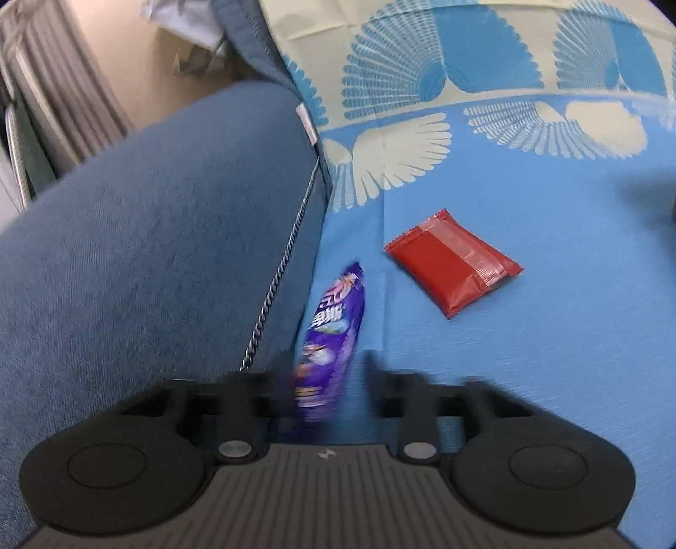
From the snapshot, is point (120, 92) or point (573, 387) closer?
point (573, 387)

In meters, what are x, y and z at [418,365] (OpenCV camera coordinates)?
(0.046, 0.043, 0.157)

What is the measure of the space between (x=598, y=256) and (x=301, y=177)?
0.851ft

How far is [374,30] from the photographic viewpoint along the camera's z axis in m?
0.30

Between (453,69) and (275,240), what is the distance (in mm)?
322

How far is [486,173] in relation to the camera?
0.26 metres

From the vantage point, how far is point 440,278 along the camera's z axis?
0.18m

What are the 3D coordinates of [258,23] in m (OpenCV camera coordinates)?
(-0.094, -0.342, 0.300)

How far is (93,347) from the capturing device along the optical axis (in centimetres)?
8.1

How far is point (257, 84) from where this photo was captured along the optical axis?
318 mm

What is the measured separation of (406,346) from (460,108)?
32.8 cm

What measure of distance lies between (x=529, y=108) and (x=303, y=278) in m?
0.36

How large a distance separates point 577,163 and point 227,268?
1.055 ft

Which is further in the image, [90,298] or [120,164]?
[120,164]

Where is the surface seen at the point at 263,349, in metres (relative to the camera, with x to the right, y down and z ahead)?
(-0.038, 0.038, 0.175)

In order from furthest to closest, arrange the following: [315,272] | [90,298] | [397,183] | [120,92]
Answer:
[120,92]
[397,183]
[315,272]
[90,298]

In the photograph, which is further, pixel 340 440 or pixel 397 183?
pixel 397 183

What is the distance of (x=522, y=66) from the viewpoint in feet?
0.91

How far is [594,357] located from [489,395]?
0.09 m

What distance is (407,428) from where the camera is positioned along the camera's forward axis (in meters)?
0.07

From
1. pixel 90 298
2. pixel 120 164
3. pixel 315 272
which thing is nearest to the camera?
pixel 90 298

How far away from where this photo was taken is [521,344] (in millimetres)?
139

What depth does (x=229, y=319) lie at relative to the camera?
0.501 ft
